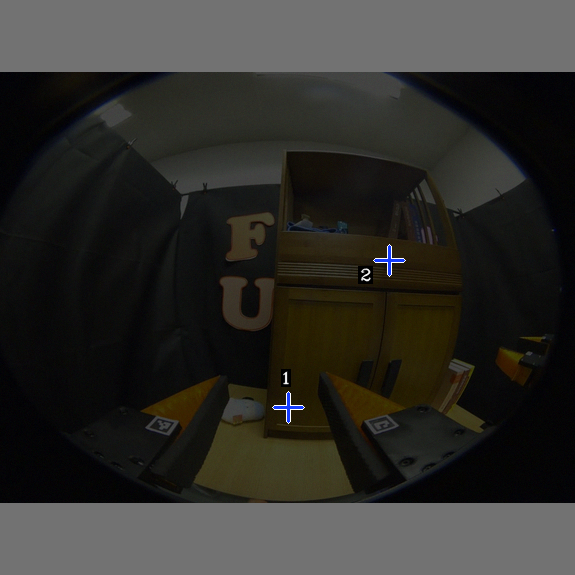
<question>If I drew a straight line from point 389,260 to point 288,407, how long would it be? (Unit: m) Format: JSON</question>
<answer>{"result_m": 0.529}</answer>
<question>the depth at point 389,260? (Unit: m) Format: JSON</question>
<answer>{"result_m": 0.428}</answer>
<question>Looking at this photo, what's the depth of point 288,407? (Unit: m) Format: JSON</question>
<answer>{"result_m": 0.451}</answer>
